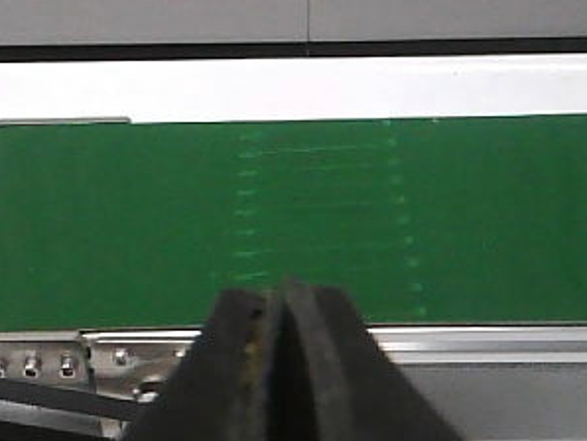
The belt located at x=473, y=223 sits 45 centimetres from the camera.
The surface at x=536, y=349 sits 40 centimetres from the camera.
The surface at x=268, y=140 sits 50 centimetres from the camera.
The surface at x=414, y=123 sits 51 centimetres from the camera.
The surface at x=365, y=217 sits 45 centimetres from the camera.
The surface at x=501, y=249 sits 43 centimetres from the camera.
